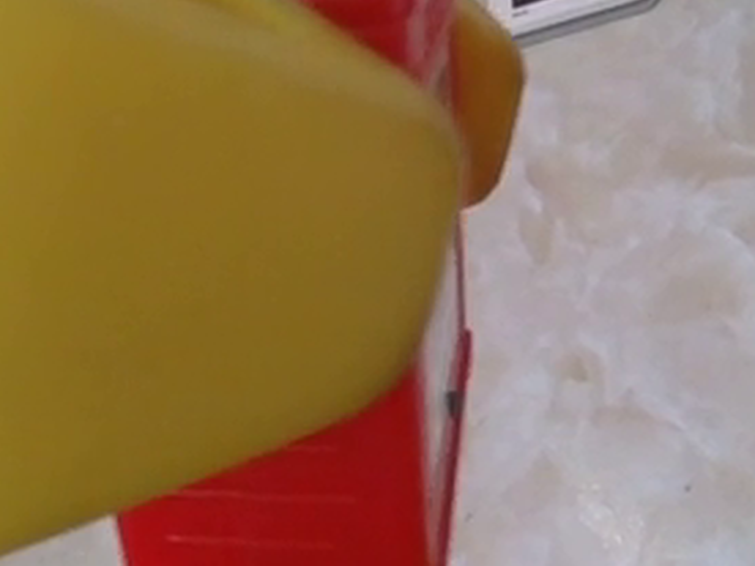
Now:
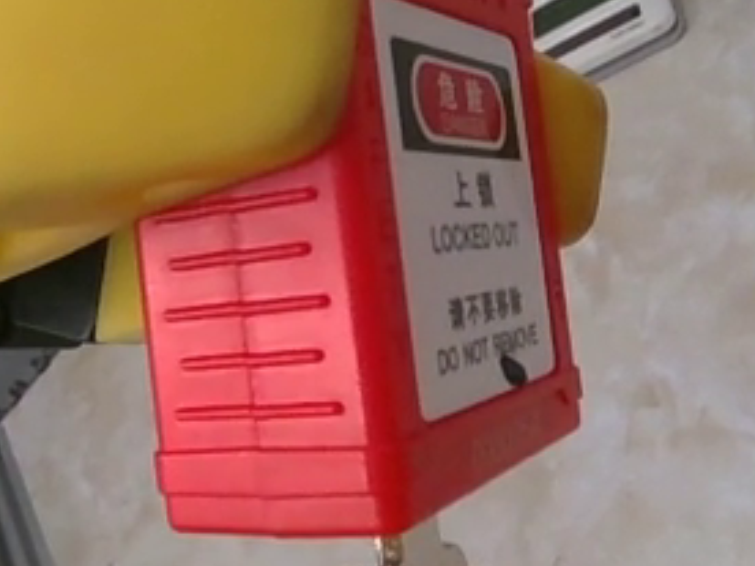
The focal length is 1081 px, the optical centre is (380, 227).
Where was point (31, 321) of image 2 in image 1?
moved
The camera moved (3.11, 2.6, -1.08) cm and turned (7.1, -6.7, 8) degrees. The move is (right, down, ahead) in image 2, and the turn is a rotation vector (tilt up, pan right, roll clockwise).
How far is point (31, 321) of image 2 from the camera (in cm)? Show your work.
Same point in image 1: it moved, so can't triangulate
Depth ≈ 13.3 cm
